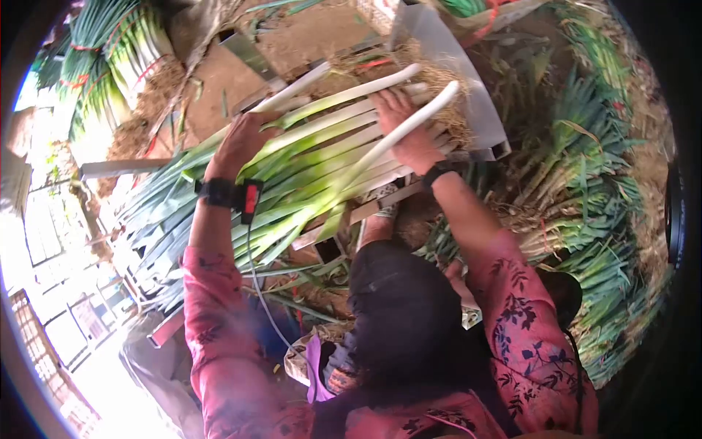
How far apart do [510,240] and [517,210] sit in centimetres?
42.1

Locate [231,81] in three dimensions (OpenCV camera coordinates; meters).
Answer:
(-0.353, -0.426, 0.564)

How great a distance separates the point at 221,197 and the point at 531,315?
419mm

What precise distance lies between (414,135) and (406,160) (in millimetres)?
46

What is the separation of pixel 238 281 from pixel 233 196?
11.8 cm

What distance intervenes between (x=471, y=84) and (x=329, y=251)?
0.569 meters

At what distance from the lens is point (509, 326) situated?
0.184 meters

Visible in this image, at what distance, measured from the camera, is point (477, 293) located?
10.22 inches

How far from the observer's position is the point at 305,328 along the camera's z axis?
73.2 cm

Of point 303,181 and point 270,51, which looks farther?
point 270,51

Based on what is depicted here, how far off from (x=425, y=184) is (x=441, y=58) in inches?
8.98

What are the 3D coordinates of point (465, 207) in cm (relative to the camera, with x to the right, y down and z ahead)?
(18.1, -1.0, 29.2)

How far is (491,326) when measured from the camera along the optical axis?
21.0 centimetres

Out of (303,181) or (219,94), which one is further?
(219,94)

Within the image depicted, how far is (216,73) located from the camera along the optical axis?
0.558 meters

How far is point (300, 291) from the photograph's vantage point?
695 mm

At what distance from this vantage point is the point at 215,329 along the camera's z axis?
8.11 inches

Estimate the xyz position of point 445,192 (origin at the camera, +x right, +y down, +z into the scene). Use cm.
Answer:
(15.8, -3.2, 31.5)

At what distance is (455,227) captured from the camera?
1.000ft

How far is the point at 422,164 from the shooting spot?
0.369 metres
